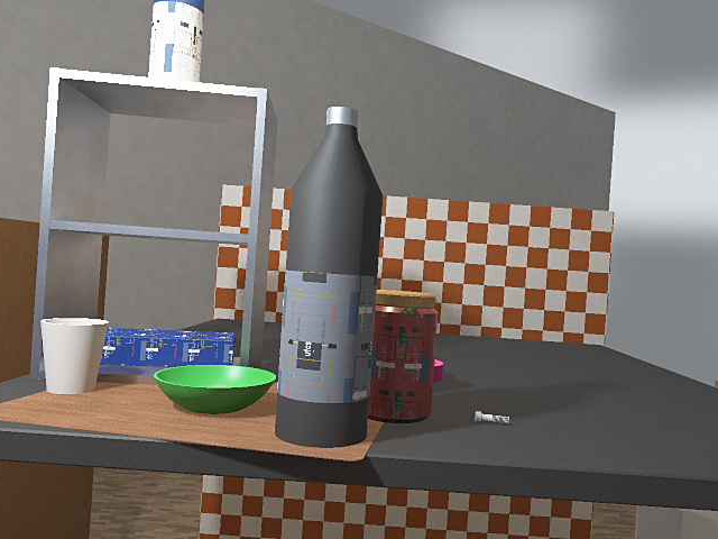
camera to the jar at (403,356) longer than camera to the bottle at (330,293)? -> Yep.
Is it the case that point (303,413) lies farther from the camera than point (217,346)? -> Nope.
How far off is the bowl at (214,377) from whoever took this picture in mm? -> Roughly 703 millimetres.
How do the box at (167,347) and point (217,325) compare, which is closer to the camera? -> The box at (167,347).
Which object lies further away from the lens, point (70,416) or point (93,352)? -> Point (93,352).
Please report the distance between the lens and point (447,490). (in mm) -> Roughly 519 millimetres.
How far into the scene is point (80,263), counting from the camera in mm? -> Roughly 834 millimetres.
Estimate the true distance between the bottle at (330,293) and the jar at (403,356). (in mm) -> Roughly 135 millimetres.
